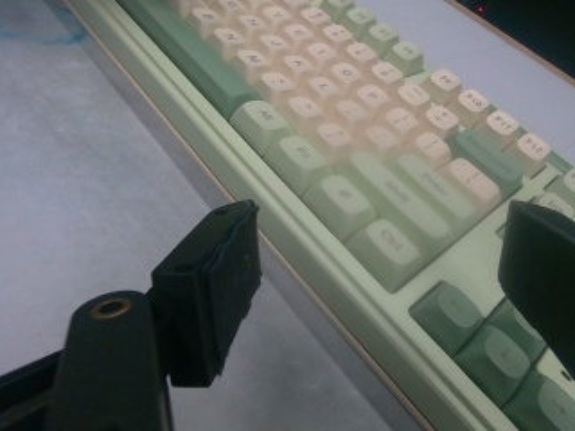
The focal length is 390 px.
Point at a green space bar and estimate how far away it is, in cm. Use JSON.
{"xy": [214, 76], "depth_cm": 15.9}
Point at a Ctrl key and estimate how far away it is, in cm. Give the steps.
Pixel: (385, 252)
Edges: (363, 228), (409, 277)
Span in the image = √((409 - 363)² + (277 - 228)²) = 67 px
Physical span ≈ 2.2 cm
Distance = focal length · physical span / span in the image = 390 · 2.2 / 67 = 12.8 cm
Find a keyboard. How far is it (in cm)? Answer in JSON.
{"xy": [340, 131], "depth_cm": 15.7}
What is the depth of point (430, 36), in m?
0.346
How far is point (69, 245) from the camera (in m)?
0.123
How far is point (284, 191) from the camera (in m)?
0.139
